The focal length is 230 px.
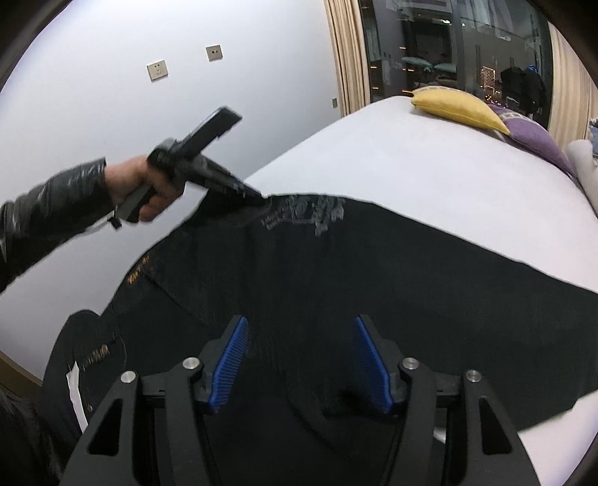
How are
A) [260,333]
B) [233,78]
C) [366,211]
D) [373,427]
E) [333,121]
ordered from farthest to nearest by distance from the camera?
1. [333,121]
2. [233,78]
3. [366,211]
4. [260,333]
5. [373,427]

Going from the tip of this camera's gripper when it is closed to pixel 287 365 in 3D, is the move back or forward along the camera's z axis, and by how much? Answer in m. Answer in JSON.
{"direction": "forward", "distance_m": 0.042}

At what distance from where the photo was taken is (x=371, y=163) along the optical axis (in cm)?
39.8

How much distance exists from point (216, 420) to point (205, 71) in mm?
1354

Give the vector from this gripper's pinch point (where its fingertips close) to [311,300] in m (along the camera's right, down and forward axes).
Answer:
(0.011, 0.003, 0.076)

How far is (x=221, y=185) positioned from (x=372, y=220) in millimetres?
200

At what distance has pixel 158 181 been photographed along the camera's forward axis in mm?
243

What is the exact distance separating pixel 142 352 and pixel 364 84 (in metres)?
2.344

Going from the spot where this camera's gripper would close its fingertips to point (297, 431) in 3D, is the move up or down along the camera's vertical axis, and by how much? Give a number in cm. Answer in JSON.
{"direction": "down", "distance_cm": 9.9}

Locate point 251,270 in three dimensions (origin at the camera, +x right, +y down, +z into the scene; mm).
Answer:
(-48, 15, 237)

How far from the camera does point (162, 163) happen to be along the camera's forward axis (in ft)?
0.771

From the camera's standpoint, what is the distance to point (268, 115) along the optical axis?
1296 mm

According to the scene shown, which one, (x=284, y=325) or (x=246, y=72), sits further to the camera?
(x=246, y=72)

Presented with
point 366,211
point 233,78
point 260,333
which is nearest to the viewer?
point 260,333

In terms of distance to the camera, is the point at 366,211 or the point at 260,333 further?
the point at 366,211

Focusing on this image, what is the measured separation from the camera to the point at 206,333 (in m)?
0.195

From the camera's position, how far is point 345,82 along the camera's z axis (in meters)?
1.667

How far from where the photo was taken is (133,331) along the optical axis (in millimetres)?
203

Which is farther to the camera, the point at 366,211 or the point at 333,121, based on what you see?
the point at 333,121

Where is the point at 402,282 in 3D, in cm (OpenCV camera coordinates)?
(10.4, 2.5, 21.1)

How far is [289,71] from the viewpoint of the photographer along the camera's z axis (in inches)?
48.88

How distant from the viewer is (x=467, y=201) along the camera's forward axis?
0.989 feet

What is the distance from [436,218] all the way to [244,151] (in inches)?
49.65

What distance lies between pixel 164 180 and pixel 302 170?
24.6cm

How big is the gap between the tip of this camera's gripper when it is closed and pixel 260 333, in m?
0.077

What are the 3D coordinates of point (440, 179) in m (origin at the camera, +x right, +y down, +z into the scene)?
(0.261, -0.141, 0.347)

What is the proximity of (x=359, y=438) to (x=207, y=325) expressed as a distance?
16.6 cm
